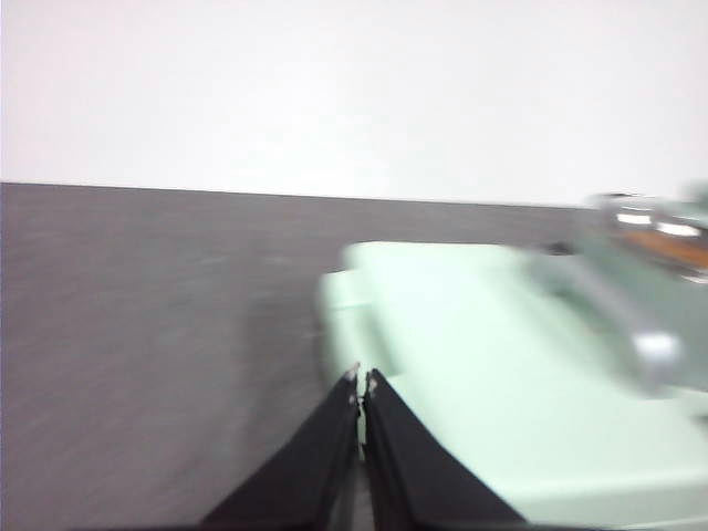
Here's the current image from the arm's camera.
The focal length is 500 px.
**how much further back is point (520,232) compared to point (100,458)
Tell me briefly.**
Point (520,232) is farther by 39.8 cm.

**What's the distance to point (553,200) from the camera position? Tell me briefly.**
Somewhere near 84.5 cm.

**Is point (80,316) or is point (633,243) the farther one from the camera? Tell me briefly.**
Point (80,316) lies farther out.

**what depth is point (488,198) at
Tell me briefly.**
81.5 cm.

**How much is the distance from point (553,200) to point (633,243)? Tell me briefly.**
I get 51.8 cm.

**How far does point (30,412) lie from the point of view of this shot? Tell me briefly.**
I'd estimate 33.1 cm.

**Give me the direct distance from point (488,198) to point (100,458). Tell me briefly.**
About 66.4 cm, straight-line.

